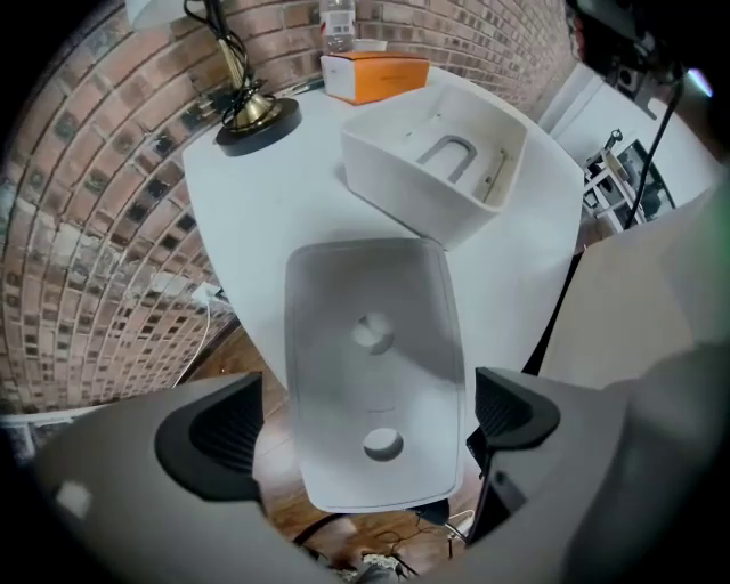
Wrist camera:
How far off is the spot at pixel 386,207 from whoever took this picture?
170 mm.
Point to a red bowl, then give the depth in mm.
No red bowl in view.
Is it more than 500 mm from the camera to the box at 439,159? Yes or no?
No.
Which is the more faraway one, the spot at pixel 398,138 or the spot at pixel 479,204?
The spot at pixel 398,138.
